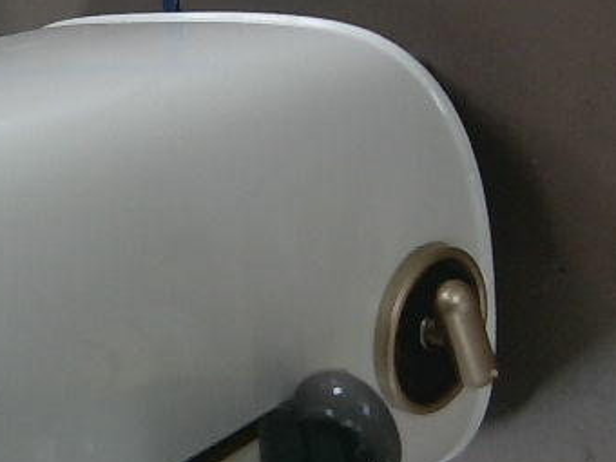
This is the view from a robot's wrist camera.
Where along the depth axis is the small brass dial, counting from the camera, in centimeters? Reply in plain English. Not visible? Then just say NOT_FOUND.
Seen from the camera, the small brass dial lies at a depth of 19.4 cm.
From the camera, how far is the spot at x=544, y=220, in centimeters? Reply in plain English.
In camera coordinates, the spot at x=544, y=220 has a depth of 21.9 cm.
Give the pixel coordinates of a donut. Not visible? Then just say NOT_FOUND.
NOT_FOUND
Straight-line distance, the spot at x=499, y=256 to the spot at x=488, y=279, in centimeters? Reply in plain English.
The spot at x=499, y=256 and the spot at x=488, y=279 are 2.1 cm apart.
